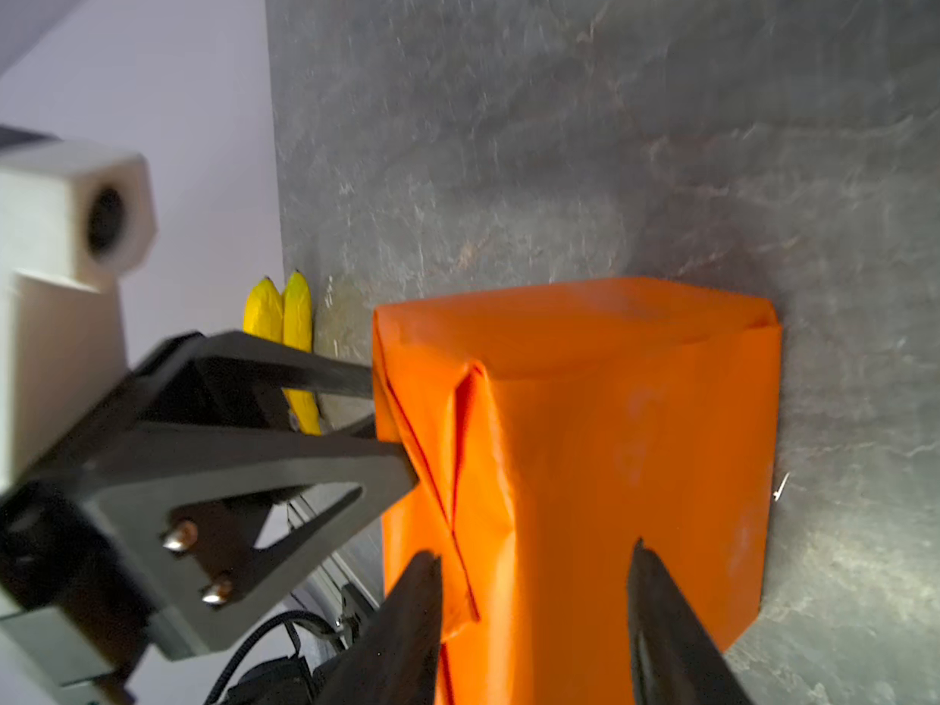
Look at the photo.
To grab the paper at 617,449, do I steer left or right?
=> Right, no doubt.
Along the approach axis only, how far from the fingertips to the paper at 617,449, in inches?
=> Around 1.6 in to go.
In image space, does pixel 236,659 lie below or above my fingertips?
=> Pixel 236,659 appears below the fingertips in the picture.
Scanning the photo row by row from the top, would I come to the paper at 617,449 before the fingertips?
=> Yes.
